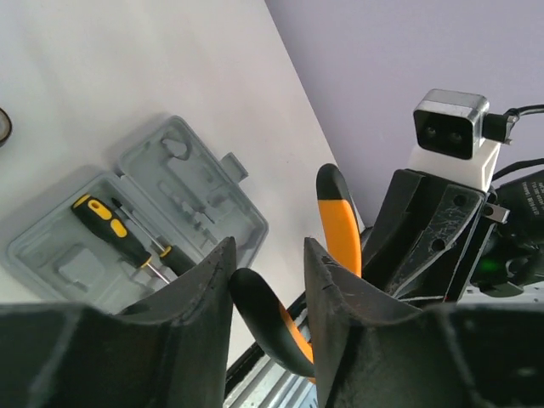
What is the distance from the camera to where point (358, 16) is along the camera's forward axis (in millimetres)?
720

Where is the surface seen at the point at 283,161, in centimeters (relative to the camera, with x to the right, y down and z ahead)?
(1.7, -8.0, 61.0)

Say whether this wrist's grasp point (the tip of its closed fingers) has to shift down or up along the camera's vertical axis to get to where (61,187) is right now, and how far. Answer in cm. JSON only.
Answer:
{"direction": "up", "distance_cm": 3.4}

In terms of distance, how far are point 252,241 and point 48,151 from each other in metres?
0.258

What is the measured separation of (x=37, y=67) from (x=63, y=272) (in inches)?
8.15

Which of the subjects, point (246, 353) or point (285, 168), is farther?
point (285, 168)

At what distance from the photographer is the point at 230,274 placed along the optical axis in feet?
0.397

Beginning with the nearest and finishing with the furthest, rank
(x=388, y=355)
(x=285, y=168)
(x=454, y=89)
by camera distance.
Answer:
1. (x=388, y=355)
2. (x=285, y=168)
3. (x=454, y=89)

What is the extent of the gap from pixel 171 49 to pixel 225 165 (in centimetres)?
19.3

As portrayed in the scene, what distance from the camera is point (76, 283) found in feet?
0.898

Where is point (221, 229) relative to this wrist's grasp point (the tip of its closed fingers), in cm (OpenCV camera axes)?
(-6.6, 1.4, 28.0)

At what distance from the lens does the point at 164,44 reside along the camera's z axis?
46.8cm

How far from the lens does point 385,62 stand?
718 mm

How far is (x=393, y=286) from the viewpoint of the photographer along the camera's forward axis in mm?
208

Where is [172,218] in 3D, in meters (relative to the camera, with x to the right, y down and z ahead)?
(-0.115, 0.015, 0.375)

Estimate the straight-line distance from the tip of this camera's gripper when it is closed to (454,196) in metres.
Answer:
0.144

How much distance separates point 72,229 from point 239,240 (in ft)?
0.684

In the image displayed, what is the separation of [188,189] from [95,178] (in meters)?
0.112

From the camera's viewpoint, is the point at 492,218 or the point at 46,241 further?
the point at 46,241

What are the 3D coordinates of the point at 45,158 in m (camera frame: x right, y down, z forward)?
(-0.211, -0.042, 0.301)

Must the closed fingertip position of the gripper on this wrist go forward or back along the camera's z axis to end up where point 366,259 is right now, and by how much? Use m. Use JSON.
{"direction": "forward", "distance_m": 0.074}

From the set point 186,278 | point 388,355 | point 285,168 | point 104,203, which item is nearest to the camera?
point 388,355

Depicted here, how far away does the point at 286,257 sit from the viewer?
1.718 ft

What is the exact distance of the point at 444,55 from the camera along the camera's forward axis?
2.155 ft

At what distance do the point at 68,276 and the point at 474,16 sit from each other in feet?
2.517

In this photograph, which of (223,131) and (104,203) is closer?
(104,203)

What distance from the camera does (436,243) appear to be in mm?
214
